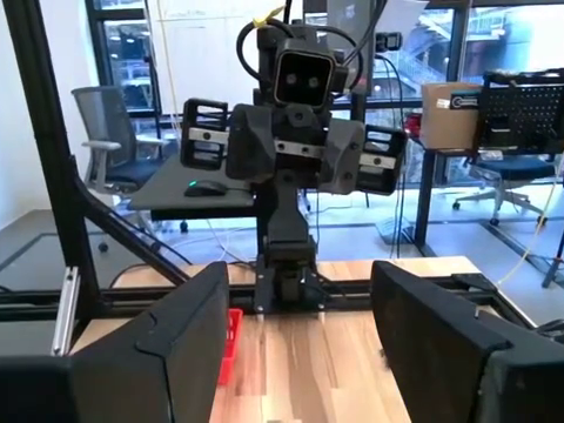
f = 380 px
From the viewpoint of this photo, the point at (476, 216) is 3.211 m away.
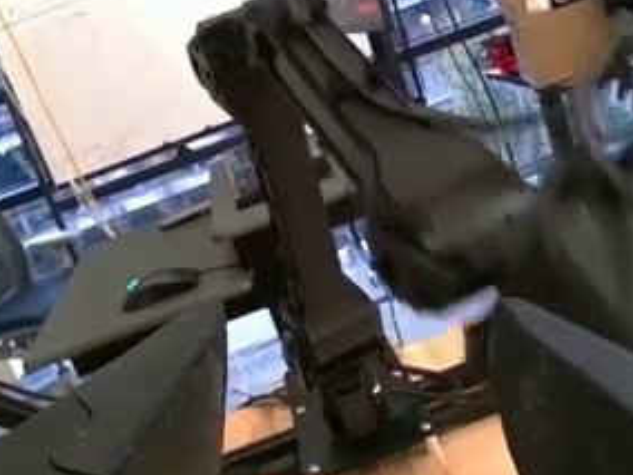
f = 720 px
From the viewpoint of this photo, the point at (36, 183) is 3.457 m away.
